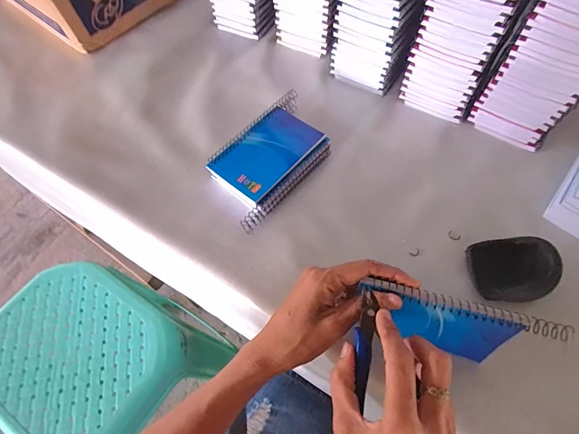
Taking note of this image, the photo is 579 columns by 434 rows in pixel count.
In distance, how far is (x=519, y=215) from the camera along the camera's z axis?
0.41 meters

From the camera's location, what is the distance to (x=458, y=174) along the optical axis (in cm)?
44.4

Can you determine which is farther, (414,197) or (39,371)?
(39,371)

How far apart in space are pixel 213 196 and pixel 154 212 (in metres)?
0.07

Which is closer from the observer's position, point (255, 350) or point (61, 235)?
point (255, 350)

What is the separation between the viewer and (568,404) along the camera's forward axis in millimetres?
314

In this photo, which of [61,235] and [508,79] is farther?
[61,235]

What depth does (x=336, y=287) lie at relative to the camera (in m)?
0.29

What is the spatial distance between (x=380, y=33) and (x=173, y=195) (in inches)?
13.02

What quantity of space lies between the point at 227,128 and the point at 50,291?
1.426 feet

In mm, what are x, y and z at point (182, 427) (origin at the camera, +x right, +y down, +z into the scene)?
(-89, 174, 290)

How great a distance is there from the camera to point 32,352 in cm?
56.7

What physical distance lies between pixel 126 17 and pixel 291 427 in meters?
0.66

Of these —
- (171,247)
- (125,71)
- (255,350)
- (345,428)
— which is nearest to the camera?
(345,428)

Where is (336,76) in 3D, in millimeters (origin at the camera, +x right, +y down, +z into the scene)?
(71, -212, 528)

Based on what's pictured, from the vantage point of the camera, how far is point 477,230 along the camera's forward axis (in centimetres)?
40.1

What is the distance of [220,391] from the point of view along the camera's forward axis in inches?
11.45

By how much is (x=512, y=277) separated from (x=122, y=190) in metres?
0.45

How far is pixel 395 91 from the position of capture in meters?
0.51

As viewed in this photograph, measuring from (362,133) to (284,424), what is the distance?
1.349ft

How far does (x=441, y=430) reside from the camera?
8.75 inches

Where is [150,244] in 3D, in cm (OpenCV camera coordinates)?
(-15.8, 3.1, 39.9)

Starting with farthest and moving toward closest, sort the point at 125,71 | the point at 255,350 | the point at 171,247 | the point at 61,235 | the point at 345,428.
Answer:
the point at 61,235
the point at 125,71
the point at 171,247
the point at 255,350
the point at 345,428
